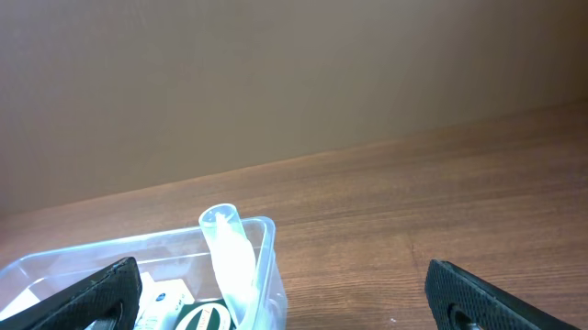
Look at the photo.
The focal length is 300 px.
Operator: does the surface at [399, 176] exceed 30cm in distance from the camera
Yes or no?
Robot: Yes.
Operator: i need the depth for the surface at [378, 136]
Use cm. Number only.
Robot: 59.8
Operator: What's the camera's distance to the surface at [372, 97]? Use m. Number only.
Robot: 0.562
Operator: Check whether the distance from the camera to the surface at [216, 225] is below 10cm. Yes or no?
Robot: No.
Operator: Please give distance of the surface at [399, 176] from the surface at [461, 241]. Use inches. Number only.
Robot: 6.4
